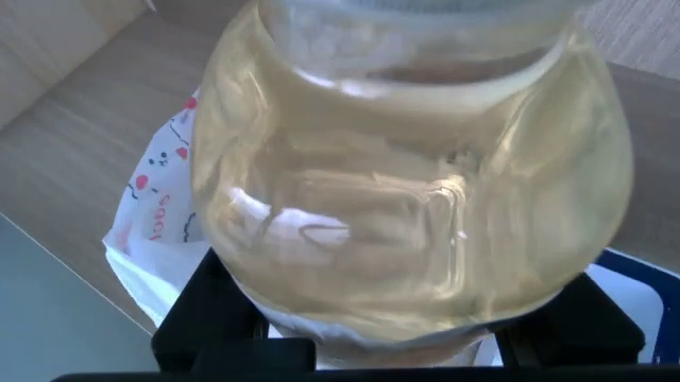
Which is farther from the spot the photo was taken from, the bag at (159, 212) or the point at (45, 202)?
the point at (45, 202)

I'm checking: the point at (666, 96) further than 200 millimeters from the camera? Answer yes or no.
yes

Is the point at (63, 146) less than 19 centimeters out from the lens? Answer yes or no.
no

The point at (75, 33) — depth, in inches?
17.8 inches

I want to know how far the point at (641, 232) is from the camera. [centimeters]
30.2 centimeters

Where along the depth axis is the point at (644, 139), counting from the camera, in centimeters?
34.9 centimeters

